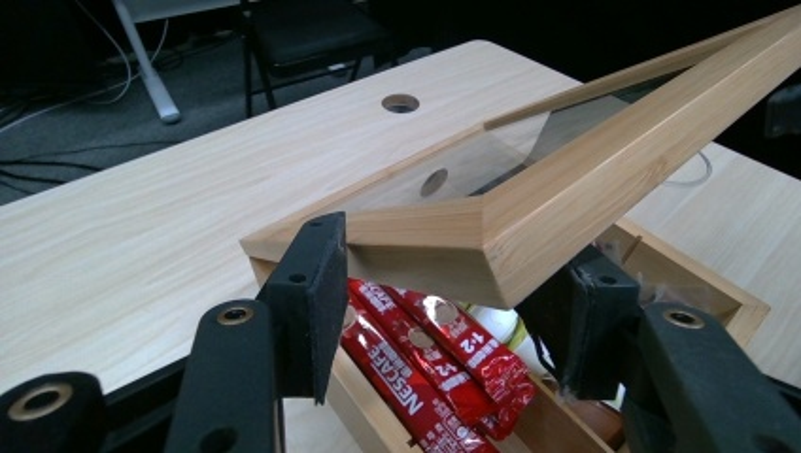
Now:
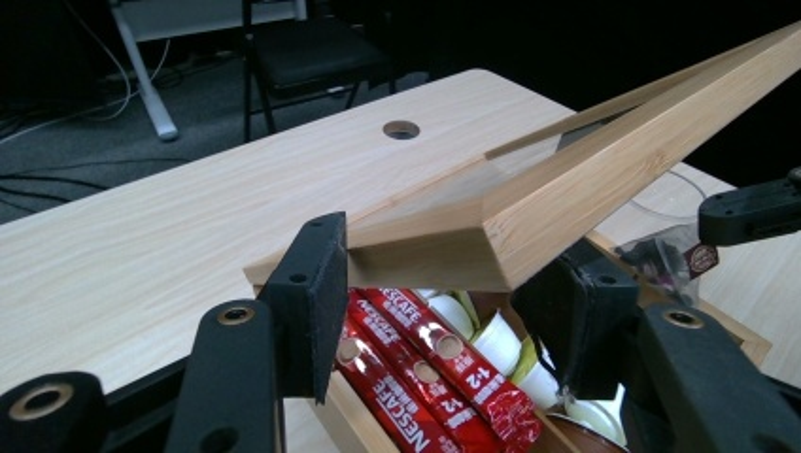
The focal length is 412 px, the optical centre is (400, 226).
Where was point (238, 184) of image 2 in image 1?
[237, 160]
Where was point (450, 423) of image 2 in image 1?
[444, 386]
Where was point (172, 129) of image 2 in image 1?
[174, 111]
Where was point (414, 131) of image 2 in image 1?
[414, 104]
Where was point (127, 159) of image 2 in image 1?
[131, 142]
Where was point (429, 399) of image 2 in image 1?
[424, 363]
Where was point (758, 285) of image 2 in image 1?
[762, 253]
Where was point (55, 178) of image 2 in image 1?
[61, 163]
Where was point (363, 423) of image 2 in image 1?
[358, 387]
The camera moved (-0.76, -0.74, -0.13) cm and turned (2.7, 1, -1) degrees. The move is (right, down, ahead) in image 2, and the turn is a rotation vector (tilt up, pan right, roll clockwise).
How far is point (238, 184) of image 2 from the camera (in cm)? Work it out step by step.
Match in image 1: (237, 160)
Lens distortion: small
Without the rotation = (237, 160) rotated by (-2.7, -1, 1) degrees = (231, 176)
Disparity in y = 176 − 184 = -8 px, too small to triangulate
Estimated depth ≈ 44.7 cm
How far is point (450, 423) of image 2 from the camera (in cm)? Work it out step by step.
Match in image 1: (444, 386)
Lens distortion: small
Without the rotation = (444, 386) rotated by (-2.7, -1, 1) degrees = (435, 409)
Disparity in x = 435 − 450 = -15 px
Pixels from centre = 435 − 400 = 35 px
Depth = (focal length × move right − pixels from centre × move ahead) ÷ disparity = (412 × (-0.76) − 35 × (-0.13)) ÷ (-15) = (-313.12 − (-4.55)) ÷ (-15) = -308.57 ÷ (-15) = 20.6 cm
